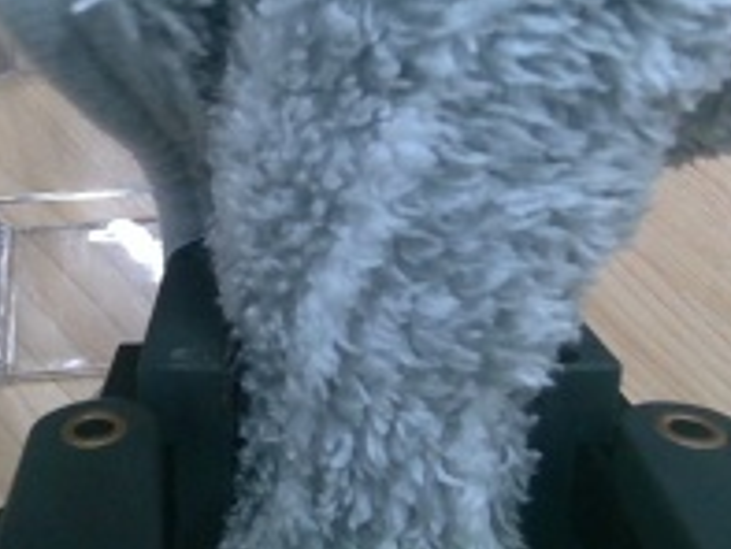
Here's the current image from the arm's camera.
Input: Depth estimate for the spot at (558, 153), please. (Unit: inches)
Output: 2.7
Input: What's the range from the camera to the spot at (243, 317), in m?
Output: 0.076
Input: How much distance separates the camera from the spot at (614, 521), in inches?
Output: 2.9
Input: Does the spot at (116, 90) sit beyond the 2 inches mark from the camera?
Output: Yes
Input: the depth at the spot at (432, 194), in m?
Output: 0.069
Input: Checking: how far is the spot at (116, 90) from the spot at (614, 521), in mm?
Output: 61
